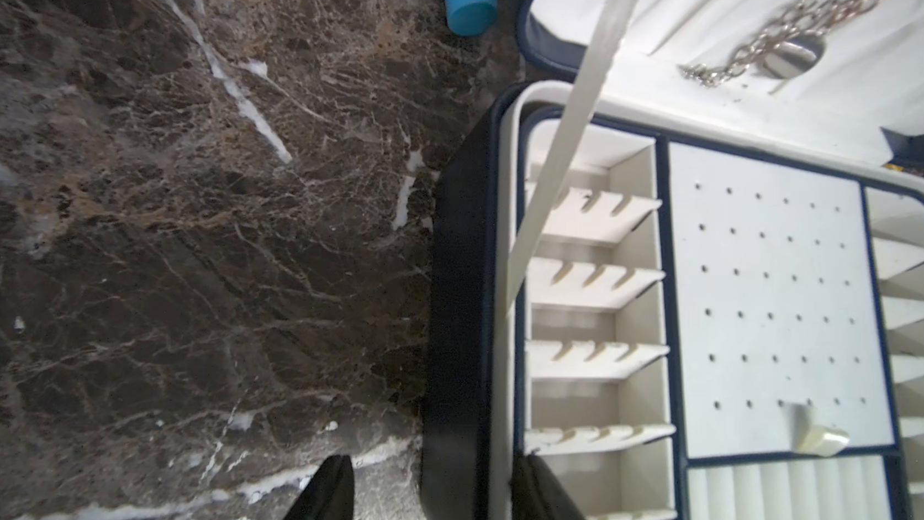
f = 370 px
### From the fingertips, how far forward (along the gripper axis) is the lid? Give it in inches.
4.6

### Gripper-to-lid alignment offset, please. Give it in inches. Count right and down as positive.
7.9, -2.6

